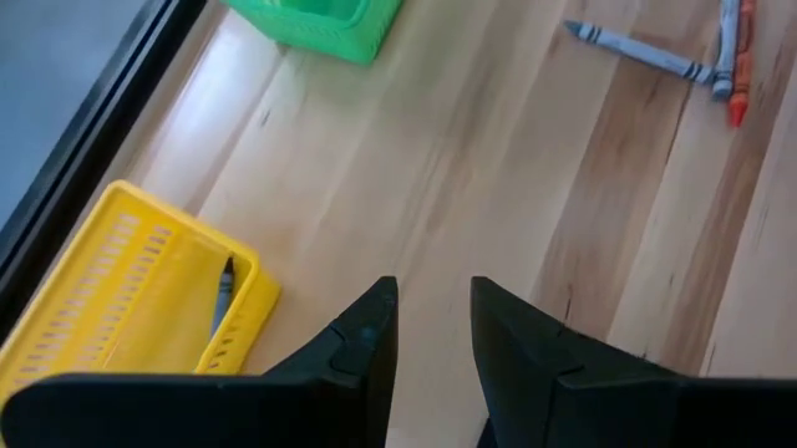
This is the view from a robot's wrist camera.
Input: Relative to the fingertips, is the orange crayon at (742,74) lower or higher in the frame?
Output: Higher.
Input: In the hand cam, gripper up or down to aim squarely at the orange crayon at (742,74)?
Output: Up.
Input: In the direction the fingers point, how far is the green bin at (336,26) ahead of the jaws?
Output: 16.2 cm.
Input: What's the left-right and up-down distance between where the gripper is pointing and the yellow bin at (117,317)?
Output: 19.4 cm left, 8.8 cm down.
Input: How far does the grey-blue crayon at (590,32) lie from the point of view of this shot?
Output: 25.4 cm.
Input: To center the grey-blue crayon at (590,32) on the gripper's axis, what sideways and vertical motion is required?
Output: 11.0 cm right, 8.5 cm up.
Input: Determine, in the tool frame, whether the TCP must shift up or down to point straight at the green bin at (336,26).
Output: Up.
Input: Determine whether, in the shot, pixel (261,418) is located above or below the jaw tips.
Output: Below.
